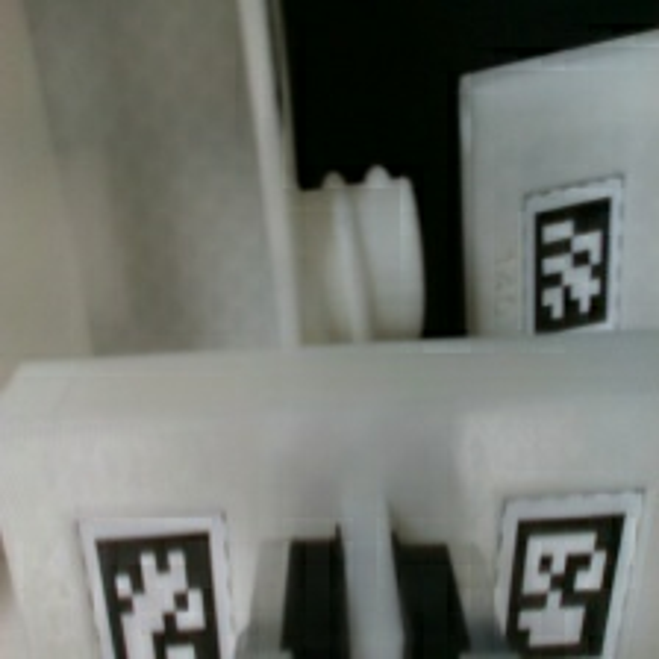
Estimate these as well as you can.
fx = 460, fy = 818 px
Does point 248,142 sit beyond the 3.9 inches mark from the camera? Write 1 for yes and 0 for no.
1
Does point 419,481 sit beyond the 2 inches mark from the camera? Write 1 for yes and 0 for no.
1
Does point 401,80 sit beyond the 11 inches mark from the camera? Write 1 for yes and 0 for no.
0
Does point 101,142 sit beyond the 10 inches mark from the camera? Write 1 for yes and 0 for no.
0
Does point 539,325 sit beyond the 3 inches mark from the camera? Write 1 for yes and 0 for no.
1
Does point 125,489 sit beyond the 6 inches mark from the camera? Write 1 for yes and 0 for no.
0
